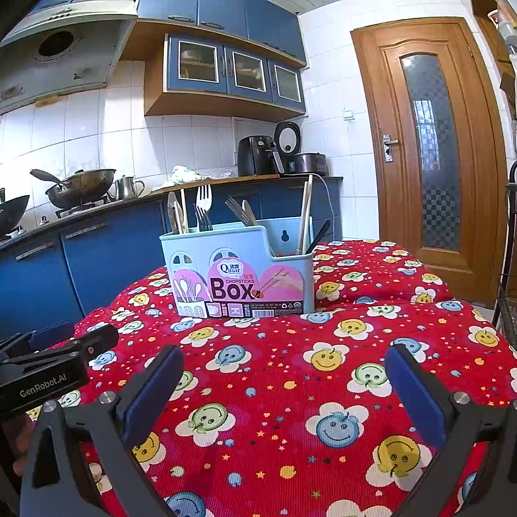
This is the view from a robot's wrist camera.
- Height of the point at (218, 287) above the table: 4 cm.
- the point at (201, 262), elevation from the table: 7 cm.
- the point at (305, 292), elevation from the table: 2 cm.
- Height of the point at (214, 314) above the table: 0 cm.
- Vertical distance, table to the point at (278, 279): 4 cm.
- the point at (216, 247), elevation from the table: 8 cm.
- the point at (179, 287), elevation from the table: 4 cm.
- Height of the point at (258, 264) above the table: 6 cm.
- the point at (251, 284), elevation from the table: 4 cm.
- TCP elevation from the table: 6 cm.
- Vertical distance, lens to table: 14 cm.
